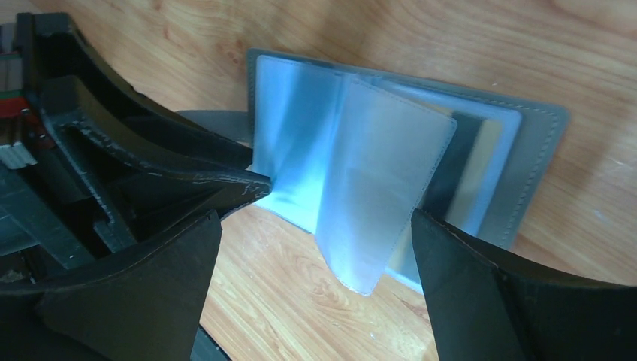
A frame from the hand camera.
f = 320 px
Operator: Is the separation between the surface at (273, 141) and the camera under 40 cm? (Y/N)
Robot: Y
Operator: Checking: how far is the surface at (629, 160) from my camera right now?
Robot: Approx. 11 cm
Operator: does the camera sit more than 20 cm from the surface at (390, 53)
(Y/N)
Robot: N
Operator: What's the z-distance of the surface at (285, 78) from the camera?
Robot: Approx. 18 cm
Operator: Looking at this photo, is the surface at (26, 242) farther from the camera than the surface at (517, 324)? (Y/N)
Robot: Y
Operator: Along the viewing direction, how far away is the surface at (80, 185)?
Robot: Approx. 12 cm
